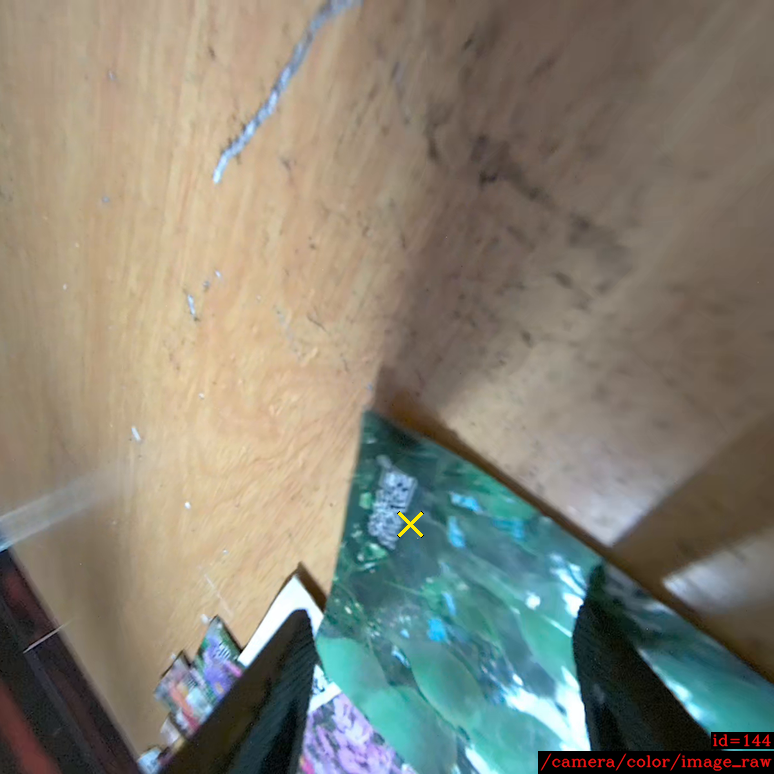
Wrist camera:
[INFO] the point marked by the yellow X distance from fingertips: 27 millimeters.
